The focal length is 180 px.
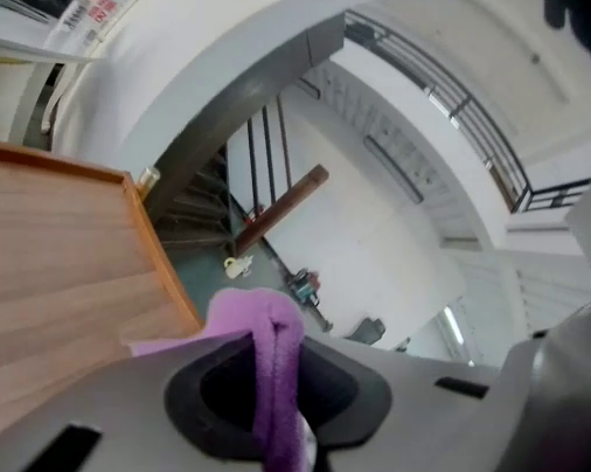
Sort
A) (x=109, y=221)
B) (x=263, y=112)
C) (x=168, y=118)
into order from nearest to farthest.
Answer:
(x=109, y=221)
(x=168, y=118)
(x=263, y=112)

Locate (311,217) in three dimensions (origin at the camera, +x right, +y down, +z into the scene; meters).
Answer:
(0.269, -0.308, 2.987)

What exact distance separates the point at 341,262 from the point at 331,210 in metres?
0.878

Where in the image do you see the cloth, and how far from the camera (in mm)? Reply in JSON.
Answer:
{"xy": [273, 355], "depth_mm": 80}

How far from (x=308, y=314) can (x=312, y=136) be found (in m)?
3.064

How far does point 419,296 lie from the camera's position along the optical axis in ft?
9.029

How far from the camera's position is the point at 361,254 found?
2894 millimetres

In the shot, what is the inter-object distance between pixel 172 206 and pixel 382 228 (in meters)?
2.932

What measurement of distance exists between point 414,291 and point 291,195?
2741 mm

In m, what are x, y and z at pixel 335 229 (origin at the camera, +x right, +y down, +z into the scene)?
(0.674, -0.109, 2.942)

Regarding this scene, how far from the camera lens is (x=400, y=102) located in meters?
1.514

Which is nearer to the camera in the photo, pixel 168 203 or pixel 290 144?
pixel 168 203

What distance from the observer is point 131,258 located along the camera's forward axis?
136mm

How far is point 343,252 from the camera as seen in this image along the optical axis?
2.931 meters

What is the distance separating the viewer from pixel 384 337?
9.229ft

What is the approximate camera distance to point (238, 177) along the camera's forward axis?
10.177 ft

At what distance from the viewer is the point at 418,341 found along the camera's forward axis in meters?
2.731

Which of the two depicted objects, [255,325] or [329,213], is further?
[329,213]
